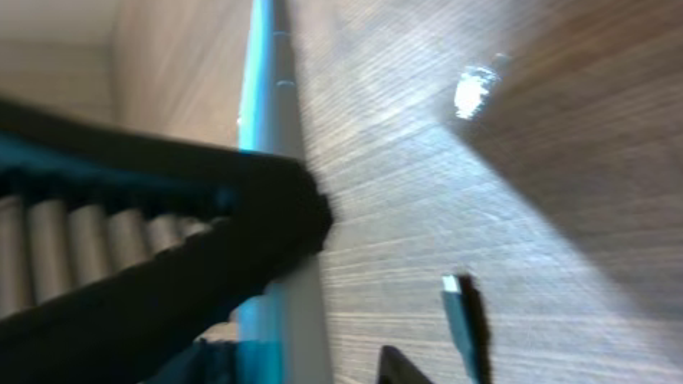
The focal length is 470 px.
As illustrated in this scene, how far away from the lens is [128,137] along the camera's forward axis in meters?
0.067

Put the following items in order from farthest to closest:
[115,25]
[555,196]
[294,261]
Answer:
[115,25], [555,196], [294,261]

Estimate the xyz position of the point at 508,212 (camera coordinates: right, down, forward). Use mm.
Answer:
(59, 7, 173)

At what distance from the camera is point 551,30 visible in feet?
0.507

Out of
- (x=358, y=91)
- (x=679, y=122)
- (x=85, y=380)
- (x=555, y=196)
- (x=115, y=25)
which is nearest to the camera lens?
(x=85, y=380)

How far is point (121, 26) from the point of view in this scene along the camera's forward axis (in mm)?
664

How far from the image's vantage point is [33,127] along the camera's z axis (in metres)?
0.058

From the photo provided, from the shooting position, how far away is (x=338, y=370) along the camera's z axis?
0.272m

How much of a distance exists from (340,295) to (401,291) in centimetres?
5.4

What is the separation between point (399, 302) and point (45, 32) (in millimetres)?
762

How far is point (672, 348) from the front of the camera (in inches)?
5.37

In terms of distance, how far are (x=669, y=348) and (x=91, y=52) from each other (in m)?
0.873

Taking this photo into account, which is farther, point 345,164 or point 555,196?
point 345,164

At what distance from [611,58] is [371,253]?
5.29 inches

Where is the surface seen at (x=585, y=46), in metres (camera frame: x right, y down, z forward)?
(0.072, -0.043, 0.147)

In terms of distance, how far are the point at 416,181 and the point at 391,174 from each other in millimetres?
16

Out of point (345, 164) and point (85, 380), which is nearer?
point (85, 380)

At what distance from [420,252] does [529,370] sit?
0.203 feet

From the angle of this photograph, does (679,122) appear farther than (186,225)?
Yes

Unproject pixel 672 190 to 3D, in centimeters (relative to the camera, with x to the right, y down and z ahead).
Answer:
(8.7, 0.0, 13.3)

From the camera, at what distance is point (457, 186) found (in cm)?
19.0

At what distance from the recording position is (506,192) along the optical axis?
0.567 feet

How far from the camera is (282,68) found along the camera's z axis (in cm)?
10.4
